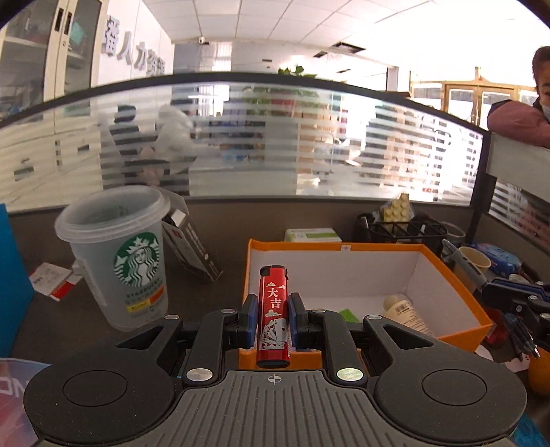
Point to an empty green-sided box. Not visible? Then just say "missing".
missing
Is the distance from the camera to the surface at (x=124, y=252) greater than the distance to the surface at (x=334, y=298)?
no
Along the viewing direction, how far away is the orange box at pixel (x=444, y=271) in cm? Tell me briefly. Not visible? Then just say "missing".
The z-distance from the camera to the orange box at pixel (x=444, y=271) is 32.0 cm.
